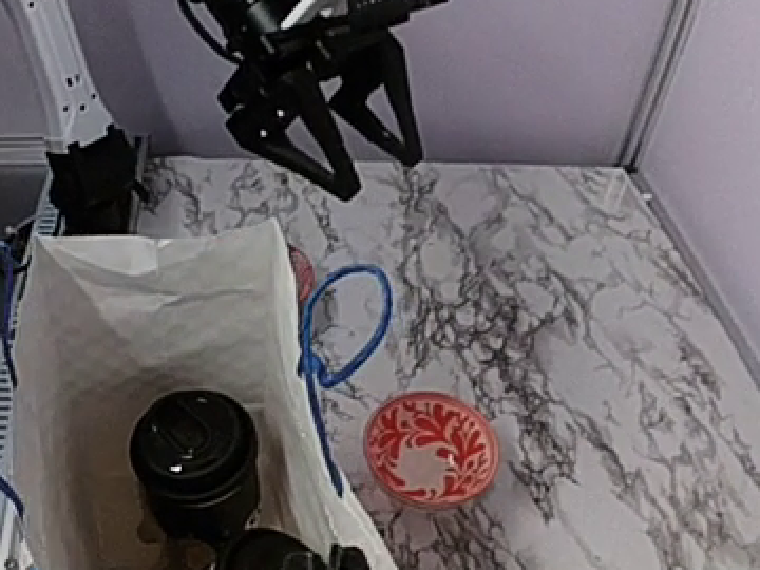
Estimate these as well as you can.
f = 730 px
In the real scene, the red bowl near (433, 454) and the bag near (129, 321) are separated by 0.311 meters, point to point.
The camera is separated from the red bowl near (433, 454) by 0.620 meters.
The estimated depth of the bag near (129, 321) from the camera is 0.463 meters.
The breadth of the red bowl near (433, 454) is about 0.113 meters.
